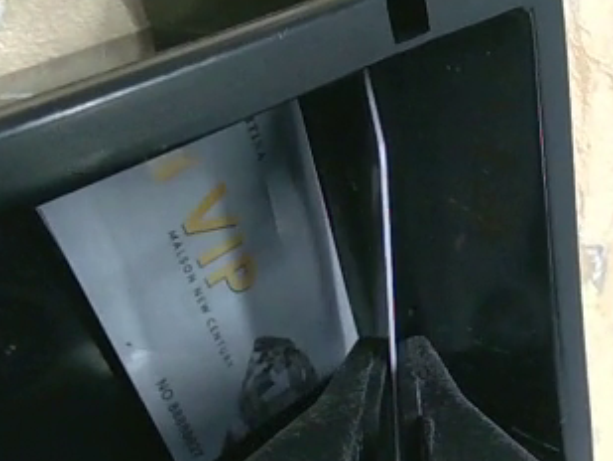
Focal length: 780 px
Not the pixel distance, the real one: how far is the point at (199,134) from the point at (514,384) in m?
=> Going straight from the point at (199,134) to the point at (514,384) covers 0.103m.
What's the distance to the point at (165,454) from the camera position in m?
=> The depth at the point at (165,454) is 0.185m.
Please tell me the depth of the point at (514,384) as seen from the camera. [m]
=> From the viewpoint of this photo, the point at (514,384) is 0.165m away.
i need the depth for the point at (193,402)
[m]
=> Measured from the camera, the point at (193,402) is 0.184m away.
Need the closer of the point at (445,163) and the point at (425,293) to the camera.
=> The point at (445,163) and the point at (425,293) differ in depth, and the closer of them is the point at (445,163).
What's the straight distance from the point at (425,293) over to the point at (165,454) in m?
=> Straight-line distance, the point at (425,293) to the point at (165,454): 0.072m.
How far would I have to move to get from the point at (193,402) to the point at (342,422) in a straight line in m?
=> The straight-line distance between the point at (193,402) and the point at (342,422) is 0.093m.
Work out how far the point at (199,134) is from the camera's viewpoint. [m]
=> In camera coordinates, the point at (199,134) has a depth of 0.093m.
